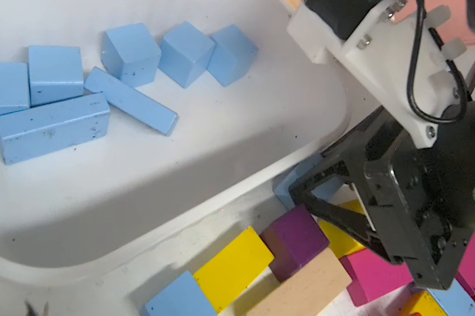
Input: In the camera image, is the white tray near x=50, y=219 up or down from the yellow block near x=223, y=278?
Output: Up.
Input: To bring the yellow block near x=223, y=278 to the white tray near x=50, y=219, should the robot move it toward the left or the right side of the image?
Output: Left.
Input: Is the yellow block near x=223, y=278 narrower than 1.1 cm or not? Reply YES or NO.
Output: NO.
